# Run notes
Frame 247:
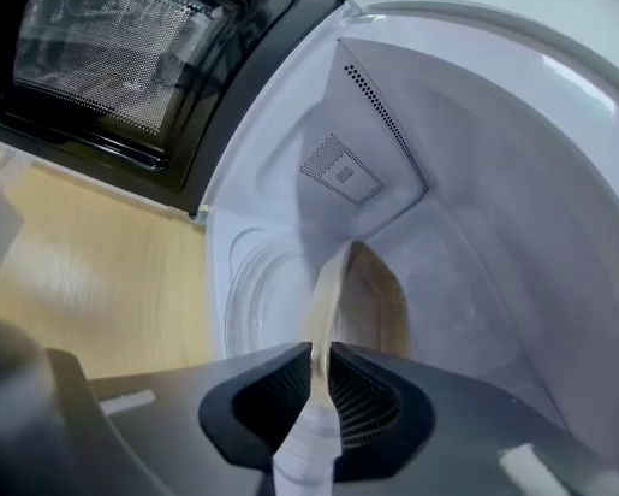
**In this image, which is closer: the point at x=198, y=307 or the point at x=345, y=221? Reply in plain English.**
Weighing the point at x=198, y=307 against the point at x=345, y=221 for camera distance, the nearer is the point at x=198, y=307.

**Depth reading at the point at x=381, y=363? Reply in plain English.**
The distance between the lens and the point at x=381, y=363 is 70 mm.

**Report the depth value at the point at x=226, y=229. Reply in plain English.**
From the lens, the point at x=226, y=229 is about 177 mm away.

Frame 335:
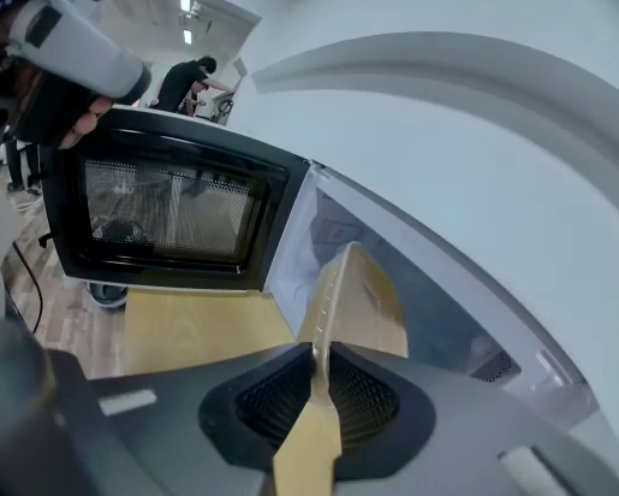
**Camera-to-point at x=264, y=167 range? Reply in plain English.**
In camera coordinates, the point at x=264, y=167 has a depth of 210 mm.

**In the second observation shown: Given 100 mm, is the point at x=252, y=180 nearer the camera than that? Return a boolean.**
false

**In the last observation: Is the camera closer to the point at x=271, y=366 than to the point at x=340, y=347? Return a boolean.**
true

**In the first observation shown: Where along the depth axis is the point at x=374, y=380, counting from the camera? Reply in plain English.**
The point at x=374, y=380 sits 63 mm from the camera.

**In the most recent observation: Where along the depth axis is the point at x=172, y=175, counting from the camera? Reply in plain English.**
The range from the camera to the point at x=172, y=175 is 181 mm.

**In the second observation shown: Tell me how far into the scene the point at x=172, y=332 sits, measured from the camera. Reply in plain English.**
Looking through the camera, the point at x=172, y=332 is about 208 mm away.

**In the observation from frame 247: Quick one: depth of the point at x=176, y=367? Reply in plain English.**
The point at x=176, y=367 sits 114 mm from the camera.

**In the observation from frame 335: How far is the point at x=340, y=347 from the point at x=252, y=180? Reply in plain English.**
The segment joining the point at x=340, y=347 and the point at x=252, y=180 has a length of 208 mm.

